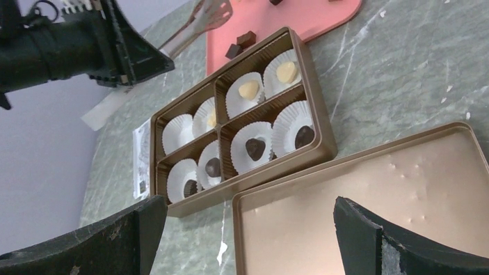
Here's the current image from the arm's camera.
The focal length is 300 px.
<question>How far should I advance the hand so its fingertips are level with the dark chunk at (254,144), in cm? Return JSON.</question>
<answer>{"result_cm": 24.5}</answer>
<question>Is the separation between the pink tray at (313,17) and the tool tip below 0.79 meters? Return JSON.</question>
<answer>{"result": true}</answer>
